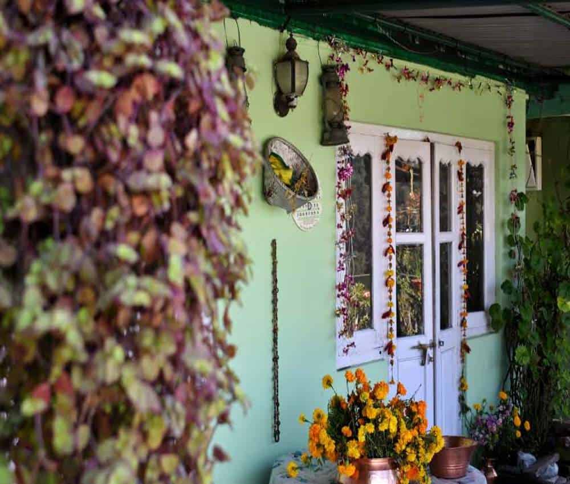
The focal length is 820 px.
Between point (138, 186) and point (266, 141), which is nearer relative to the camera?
point (138, 186)

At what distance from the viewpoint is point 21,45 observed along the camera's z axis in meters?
1.26

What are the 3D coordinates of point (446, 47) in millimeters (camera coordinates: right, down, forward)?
(1056, -1272, 5355)

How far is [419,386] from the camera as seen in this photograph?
516cm

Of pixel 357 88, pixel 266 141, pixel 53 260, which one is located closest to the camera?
pixel 53 260

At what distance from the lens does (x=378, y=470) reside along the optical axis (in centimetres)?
320

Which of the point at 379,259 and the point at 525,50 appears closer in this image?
the point at 379,259

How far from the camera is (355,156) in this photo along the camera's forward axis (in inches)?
182

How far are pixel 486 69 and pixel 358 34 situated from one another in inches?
66.1

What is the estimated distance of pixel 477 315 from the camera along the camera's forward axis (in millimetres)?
5871

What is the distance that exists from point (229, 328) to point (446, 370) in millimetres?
4164

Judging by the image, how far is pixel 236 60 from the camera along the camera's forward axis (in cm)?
359

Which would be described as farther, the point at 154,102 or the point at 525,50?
the point at 525,50

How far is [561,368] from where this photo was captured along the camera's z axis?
19.2 ft

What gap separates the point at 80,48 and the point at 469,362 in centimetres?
490

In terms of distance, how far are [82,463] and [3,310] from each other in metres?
0.31

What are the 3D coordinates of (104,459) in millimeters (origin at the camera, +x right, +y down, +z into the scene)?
(-290, 350, 1317)

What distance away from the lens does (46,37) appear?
4.13ft

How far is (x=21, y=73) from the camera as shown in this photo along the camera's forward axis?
49.3 inches

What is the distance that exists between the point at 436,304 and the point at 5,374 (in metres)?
4.20

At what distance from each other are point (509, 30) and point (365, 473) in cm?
310

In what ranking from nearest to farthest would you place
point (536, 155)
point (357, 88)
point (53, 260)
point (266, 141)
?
point (53, 260) < point (266, 141) < point (357, 88) < point (536, 155)

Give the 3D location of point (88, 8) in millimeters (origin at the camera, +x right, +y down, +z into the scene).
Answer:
(-309, -369, 1292)
